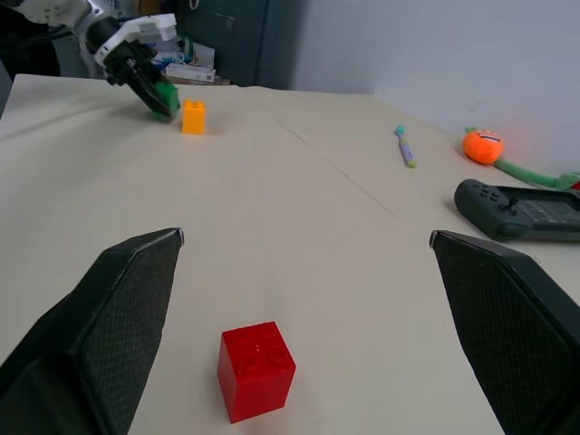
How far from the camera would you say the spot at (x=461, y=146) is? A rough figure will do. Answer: That's 70 centimetres.
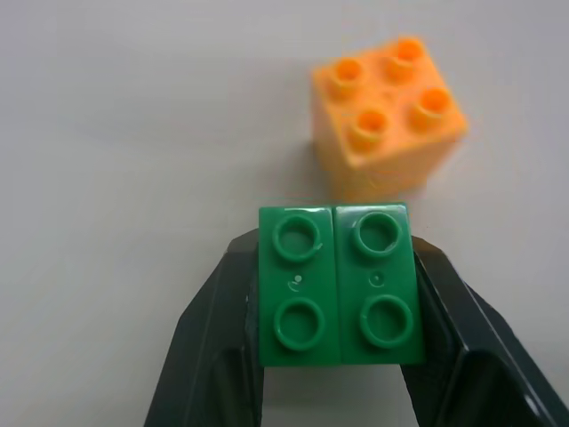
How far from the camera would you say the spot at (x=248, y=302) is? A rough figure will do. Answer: That's 7 centimetres.
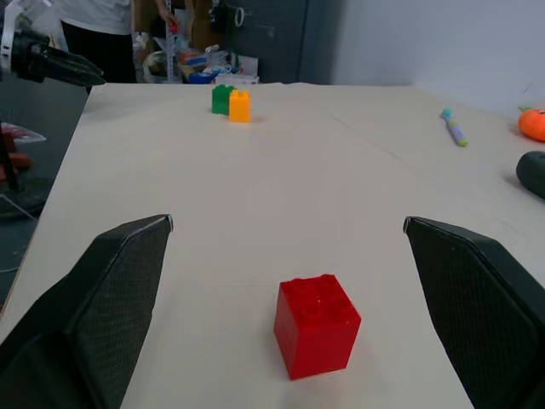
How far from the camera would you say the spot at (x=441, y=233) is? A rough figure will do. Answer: That's 8 centimetres.
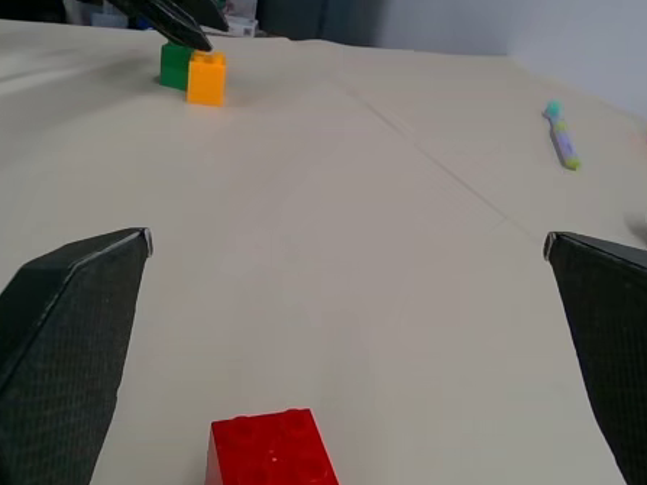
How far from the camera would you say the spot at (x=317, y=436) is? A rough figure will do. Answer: That's 16 centimetres.
